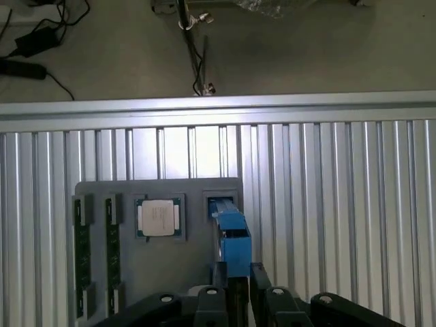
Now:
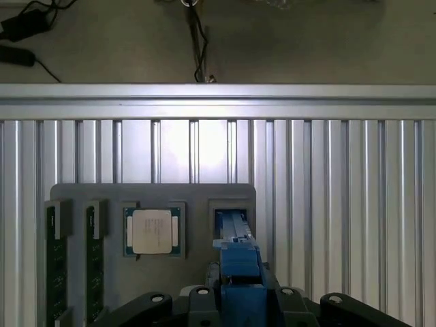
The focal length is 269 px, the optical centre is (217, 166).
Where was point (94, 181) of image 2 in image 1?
[111, 179]
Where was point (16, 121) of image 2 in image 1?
[47, 132]
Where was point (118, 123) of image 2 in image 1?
[130, 131]
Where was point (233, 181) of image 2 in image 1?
[224, 176]
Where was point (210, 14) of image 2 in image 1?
[208, 25]
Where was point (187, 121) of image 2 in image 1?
[185, 128]
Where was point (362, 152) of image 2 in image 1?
[332, 149]
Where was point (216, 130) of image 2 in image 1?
[210, 134]
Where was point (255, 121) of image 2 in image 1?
[242, 126]
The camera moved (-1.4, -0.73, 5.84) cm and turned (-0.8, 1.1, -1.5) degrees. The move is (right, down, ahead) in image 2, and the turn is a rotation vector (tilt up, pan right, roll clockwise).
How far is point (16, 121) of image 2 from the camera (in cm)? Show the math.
Match in image 1: (47, 132)
Lens distortion: small
With the camera's turn undone = (47, 132) rotated by (0.8, -1.1, 1.5) degrees = (40, 123)
Disparity in x = 40 − 16 = 24 px
Pixels from centre = 40 − 217 = -177 px
Depth = (focal length × move right − pixels from centre × move ahead) / disparity = (269 × (-1.4) − (-177) × 5.84) / 24 = (-376.6 − (-1033.68)) / 24 = 657.08 / 24 = 27.4 cm
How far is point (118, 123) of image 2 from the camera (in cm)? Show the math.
Match in image 1: (130, 131)
Lens distortion: small
With the camera's turn undone = (130, 131) rotated by (0.8, -1.1, 1.5) degrees = (125, 125)
Disparity in x = 125 − 118 = 7 px, too small to triangulate
Depth ≈ 27.7 cm
